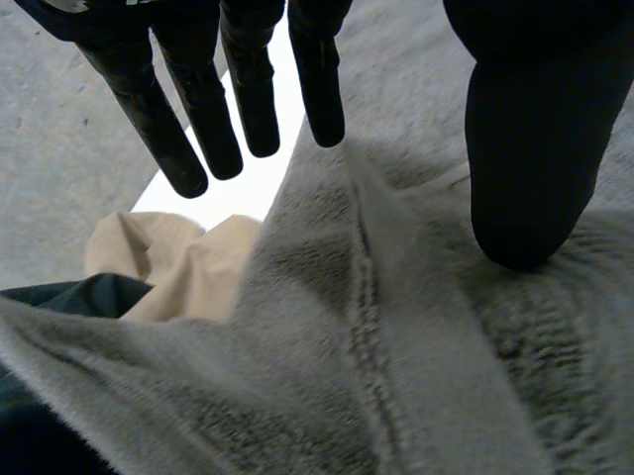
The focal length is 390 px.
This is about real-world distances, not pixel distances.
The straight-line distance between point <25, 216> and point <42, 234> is 2.8 centimeters.
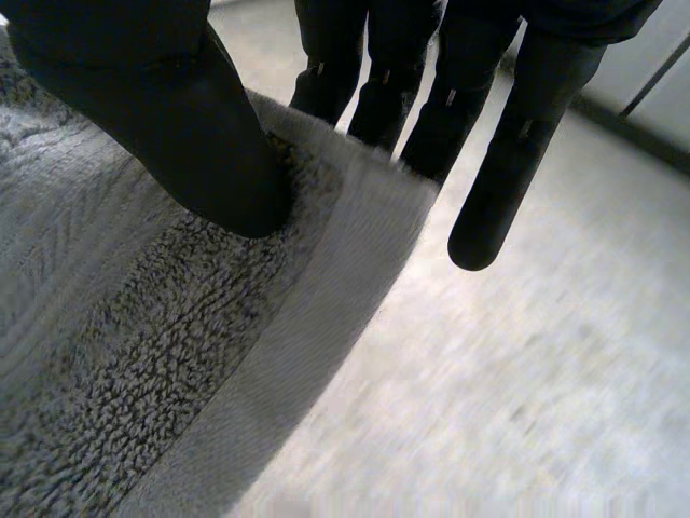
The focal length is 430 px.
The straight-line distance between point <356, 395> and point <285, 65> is 79.0 centimeters.
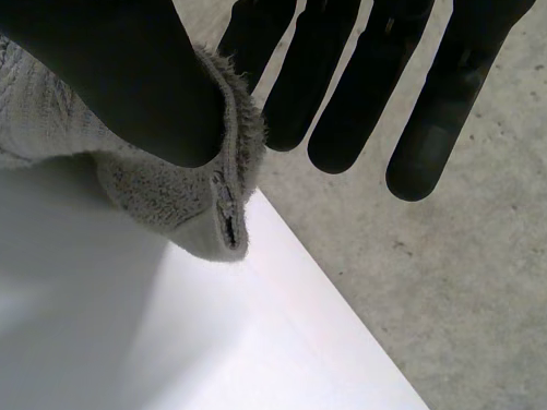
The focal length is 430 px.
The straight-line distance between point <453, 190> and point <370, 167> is 10.7 centimeters.
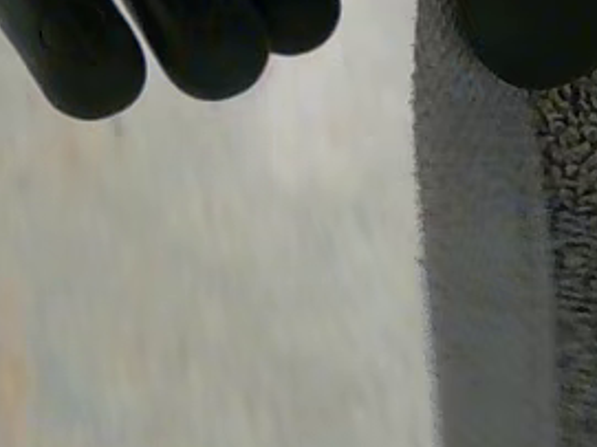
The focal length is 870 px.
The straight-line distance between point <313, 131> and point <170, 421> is 20.1 centimeters.
